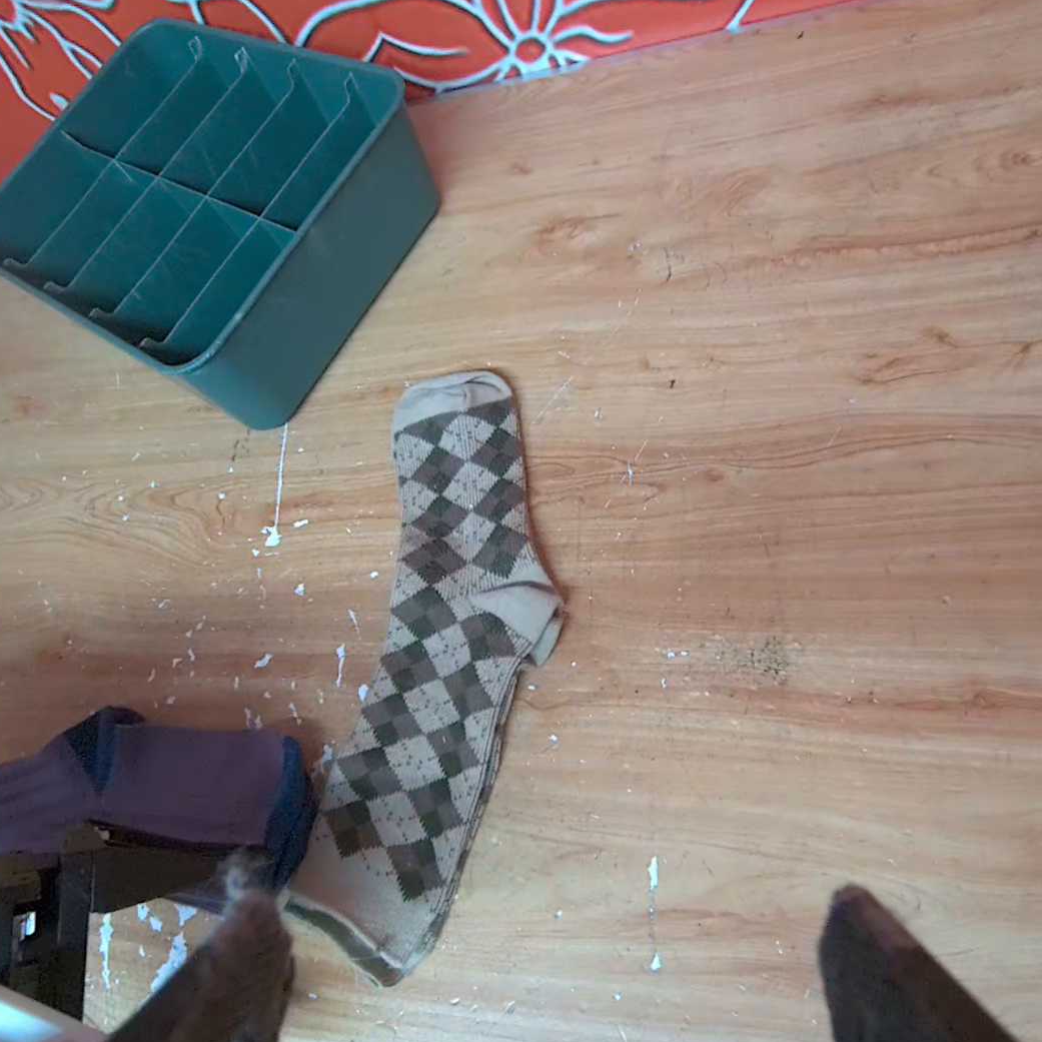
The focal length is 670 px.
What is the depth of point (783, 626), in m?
0.33
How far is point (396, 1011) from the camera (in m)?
0.31
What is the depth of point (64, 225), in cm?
50.7
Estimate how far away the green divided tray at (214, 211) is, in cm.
45.6
